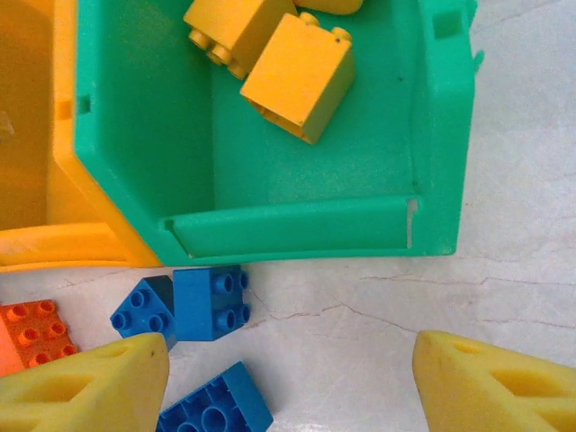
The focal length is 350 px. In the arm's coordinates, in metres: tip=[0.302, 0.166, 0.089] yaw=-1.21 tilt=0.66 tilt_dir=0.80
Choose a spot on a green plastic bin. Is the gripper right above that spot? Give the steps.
Green plastic bin: pixel (217, 186)
Where the gripper would land: (340, 312)
Offset right in the picture ≈ -0.061 m
Offset up in the picture ≈ 0.063 m
Picture right, in the arm's axes = (cos(yaw), sin(yaw)) = (cos(-1.21), sin(-1.21)) = (0.353, -0.936)
Picture up, in the arm's axes = (-sin(yaw), cos(yaw)) = (0.936, 0.353)
Move = offset right · picture right + offset up · picture up = -0.061 · (0.353, -0.936) + 0.063 · (0.936, 0.353) = (0.037, 0.079) m
New position = tip + move = (0.302, 0.166) + (0.037, 0.079) = (0.339, 0.245) m
Length of the move = √(0.037² + 0.079²) = 0.087 m
Lined up (within 0.02 m)? 0.087 ≥ 0.02, so no
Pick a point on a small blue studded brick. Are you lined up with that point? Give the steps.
Small blue studded brick: pixel (147, 310)
Where the gripper would land: (340, 312)
Offset right in the picture ≈ -0.094 m
Offset up in the picture ≈ -0.001 m
Picture right, in the arm's axes = (cos(yaw), sin(yaw)) = (cos(-1.21), sin(-1.21)) = (0.353, -0.936)
Picture up, in the arm's axes = (-sin(yaw), cos(yaw)) = (0.936, 0.353)
Move = offset right · picture right + offset up · picture up = -0.094 · (0.353, -0.936) + (-0.001) · (0.936, 0.353) = (-0.034, 0.088) m
New position = tip + move = (0.302, 0.166) + (-0.034, 0.088) = (0.268, 0.254) m
Length of the move = √((-0.034)² + 0.088²) = 0.094 m
Lined up (within 0.02 m)? 0.094 ≥ 0.02, so no
